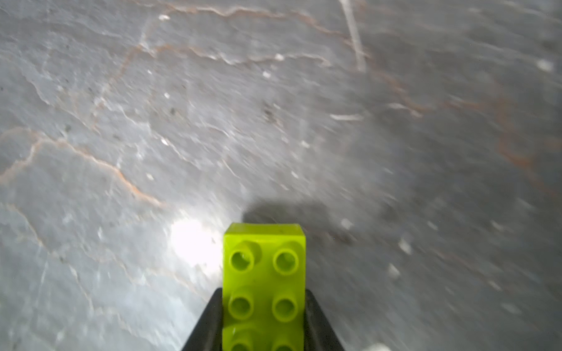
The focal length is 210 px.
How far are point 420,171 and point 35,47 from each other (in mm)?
209

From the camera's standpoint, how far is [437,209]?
0.336 feet

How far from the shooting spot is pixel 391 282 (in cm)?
10.3

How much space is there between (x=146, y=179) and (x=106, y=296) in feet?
0.21

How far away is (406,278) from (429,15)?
11.4 centimetres

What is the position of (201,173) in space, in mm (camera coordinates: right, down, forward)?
(-41, -1, 103)

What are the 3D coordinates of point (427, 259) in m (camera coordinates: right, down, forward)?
(0.068, 0.037, 0.103)

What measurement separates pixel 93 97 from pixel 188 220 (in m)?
0.08

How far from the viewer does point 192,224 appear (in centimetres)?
10.3

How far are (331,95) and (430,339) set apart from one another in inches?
4.63

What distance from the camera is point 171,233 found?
10.3 cm

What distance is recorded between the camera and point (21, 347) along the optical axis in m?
0.11

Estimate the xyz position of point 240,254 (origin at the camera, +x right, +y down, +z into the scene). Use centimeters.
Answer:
(-1.6, 2.9, 7.9)

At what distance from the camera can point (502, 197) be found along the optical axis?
10.2 centimetres

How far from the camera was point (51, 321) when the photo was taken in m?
0.10

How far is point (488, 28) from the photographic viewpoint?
10.2cm

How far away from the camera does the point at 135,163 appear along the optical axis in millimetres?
104

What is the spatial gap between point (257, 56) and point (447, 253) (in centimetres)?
12.5
